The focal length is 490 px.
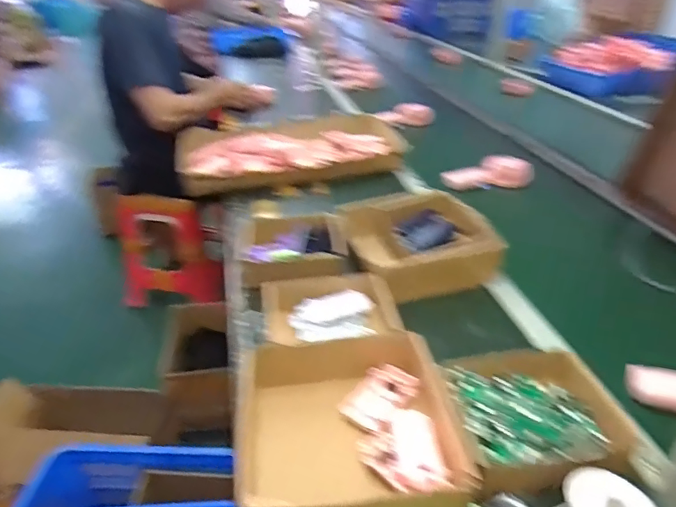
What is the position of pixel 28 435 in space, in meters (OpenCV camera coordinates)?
(-0.686, 0.402, 1.067)

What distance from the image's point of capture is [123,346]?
2.003m

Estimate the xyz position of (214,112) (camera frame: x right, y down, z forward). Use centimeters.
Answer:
(-39.5, -45.1, 156.0)

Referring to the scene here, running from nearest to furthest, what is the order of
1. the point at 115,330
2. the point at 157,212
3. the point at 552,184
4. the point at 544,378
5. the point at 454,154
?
the point at 544,378, the point at 552,184, the point at 454,154, the point at 157,212, the point at 115,330

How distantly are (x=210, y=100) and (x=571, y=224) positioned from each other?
3.556 feet

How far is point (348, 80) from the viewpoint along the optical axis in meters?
1.928

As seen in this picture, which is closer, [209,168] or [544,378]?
[544,378]

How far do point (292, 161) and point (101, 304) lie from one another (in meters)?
1.250

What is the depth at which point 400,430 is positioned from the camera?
1.753 ft

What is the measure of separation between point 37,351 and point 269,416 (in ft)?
4.950

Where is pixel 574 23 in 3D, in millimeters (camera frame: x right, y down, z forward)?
(859, -837, 1813)

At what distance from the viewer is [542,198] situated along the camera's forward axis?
121.3cm

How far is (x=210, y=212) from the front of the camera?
1.713 meters

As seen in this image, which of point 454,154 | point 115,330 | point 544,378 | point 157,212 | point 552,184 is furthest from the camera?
point 115,330

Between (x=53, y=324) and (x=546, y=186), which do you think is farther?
(x=53, y=324)

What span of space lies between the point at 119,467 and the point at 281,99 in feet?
6.149

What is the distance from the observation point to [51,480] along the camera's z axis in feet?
2.924

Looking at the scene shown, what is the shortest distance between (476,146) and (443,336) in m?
0.978

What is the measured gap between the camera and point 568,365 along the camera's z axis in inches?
21.82

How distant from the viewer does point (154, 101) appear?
1.362 m

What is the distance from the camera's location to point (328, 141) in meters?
1.198

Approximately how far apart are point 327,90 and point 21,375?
1511 mm

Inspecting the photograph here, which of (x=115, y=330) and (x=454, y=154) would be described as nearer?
(x=454, y=154)
